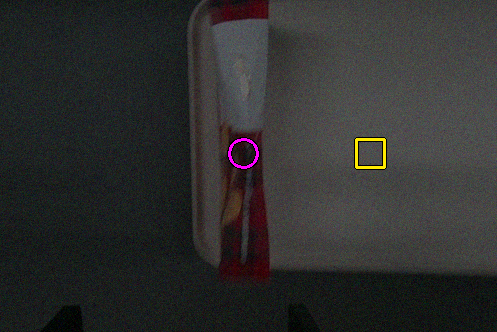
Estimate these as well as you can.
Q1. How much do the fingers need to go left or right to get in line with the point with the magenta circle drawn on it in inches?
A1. right 1.5

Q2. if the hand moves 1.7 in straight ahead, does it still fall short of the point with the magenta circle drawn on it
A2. yep

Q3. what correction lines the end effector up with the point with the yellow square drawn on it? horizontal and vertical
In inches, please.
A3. right 6.7, up 2.4

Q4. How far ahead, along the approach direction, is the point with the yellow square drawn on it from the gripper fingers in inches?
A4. 7.4

